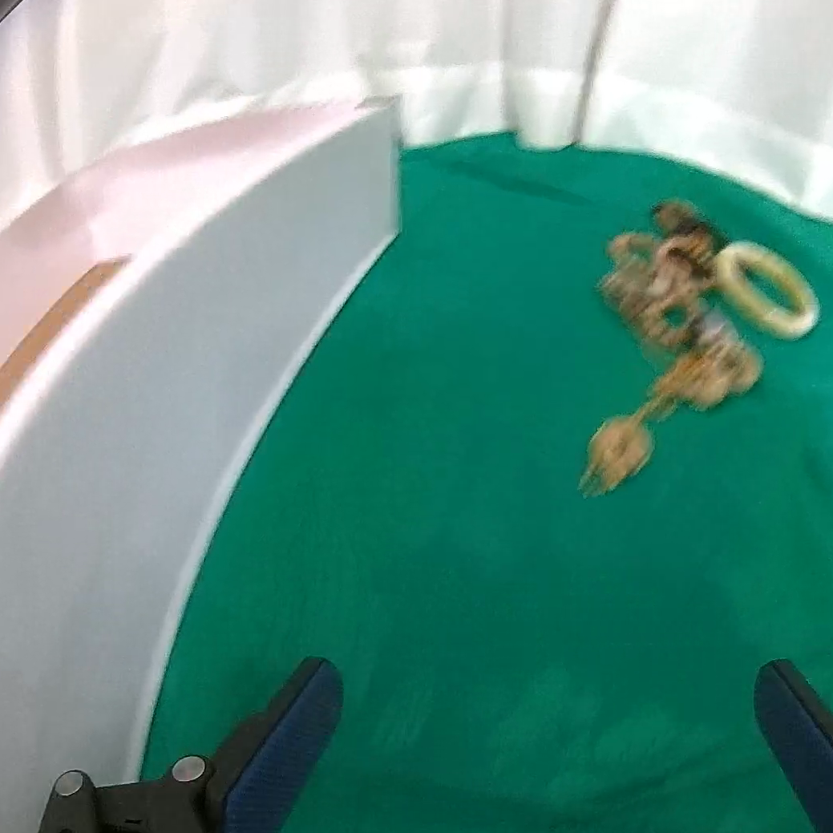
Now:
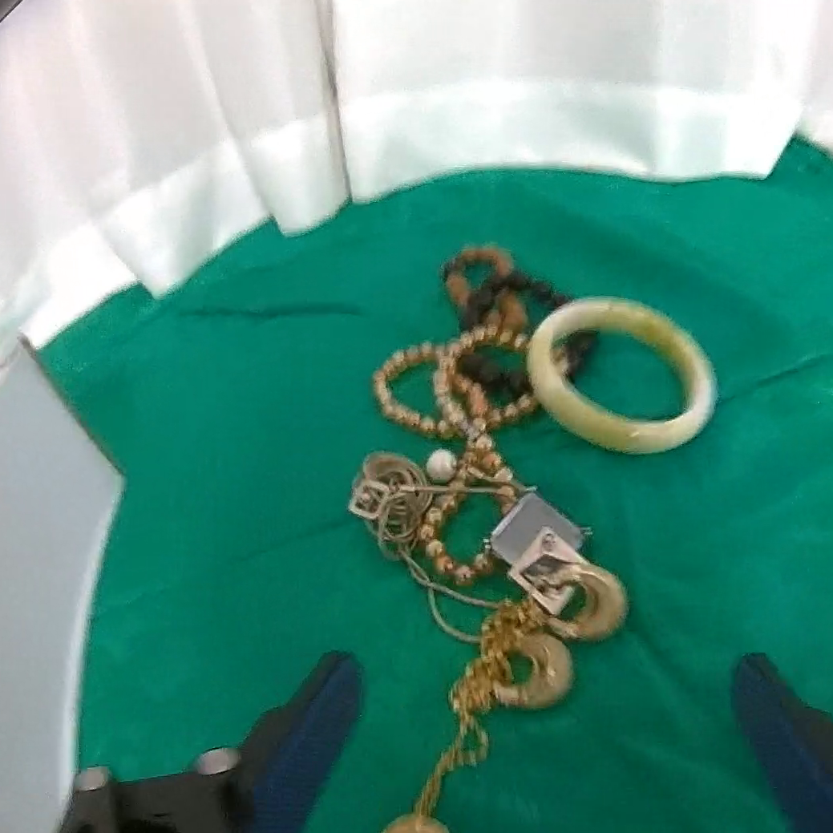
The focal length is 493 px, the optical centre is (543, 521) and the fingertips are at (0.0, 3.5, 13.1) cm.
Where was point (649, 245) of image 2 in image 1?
[790, 242]
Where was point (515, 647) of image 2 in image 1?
[694, 373]
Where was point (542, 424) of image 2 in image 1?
[713, 299]
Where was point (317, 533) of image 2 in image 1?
[564, 303]
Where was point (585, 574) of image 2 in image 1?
[739, 353]
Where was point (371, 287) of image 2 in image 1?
[601, 198]
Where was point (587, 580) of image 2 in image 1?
[739, 356]
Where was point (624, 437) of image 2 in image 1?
[760, 318]
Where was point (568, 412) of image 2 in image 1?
[733, 293]
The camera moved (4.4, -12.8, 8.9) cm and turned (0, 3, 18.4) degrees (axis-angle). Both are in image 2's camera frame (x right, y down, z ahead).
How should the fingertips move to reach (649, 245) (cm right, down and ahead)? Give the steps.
In image 1: (790, 242)
Lens distortion: too large to triangulate
Estimated depth ≈ 26.4 cm
Right of the camera ≈ 6.5 cm
Down from the camera ≈ -16.9 cm
From the fingertips = (right, down, depth) − fingertips = (6.5, -16.9, 26.4) − (0.0, 3.5, 13.1) = (6.5, -20.4, 13.3) cm
Between the fingers? no
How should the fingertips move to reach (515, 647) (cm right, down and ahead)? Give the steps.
In image 1: (694, 373)
Lens distortion: small
Without the rotation = (694, 373) rotated by (0, -3, -18.4) degrees = (613, 339)
Shift in y = 339 − 647 = -308 px
Pixels from centre = 339 − 521 = -182 px
Depth = (focal length × move down − pixels from centre × move ahead) ÷ shift = (493 × (-12.8) − (-182) × 8.9) ÷ (-308) = (-6310.4 − (-1619.8)) ÷ (-308) = -4690.6 ÷ (-308) = 15.2 cm
Right of the camera = (x − centre x) × depth ÷ focal length = (515 − 543) × 15.2 ÷ 493 = -0.9 cm
Down from the camera = (y − centre y) × depth ÷ focal length = (647 − 521) × 15.2 ÷ 493 = 3.9 cm
From the fingertips = (right, down, depth) − fingertips = (-0.9, 3.9, 15.2) − (0.0, 3.5, 13.1) = (-0.9, 0.4, 2.1) cm
Between the fingers? no
